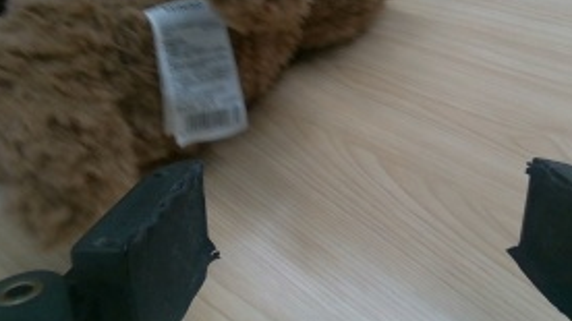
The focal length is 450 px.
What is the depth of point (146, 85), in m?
0.207
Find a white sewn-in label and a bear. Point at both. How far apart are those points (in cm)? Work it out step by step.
White sewn-in label: pixel (195, 69), depth ~ 20.8 cm
Bear: pixel (96, 67), depth ~ 19.6 cm
Gap across the image ~ 4.0 cm
Depth gap = 20.8 - 19.6 = 1.2 cm
Total distance = sqrt(gap across the image**2 + depth gap**2) = sqrt(4.0**2 + 1.2**2) = 4.2 cm
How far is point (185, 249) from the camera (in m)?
0.083
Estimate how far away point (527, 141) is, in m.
0.247
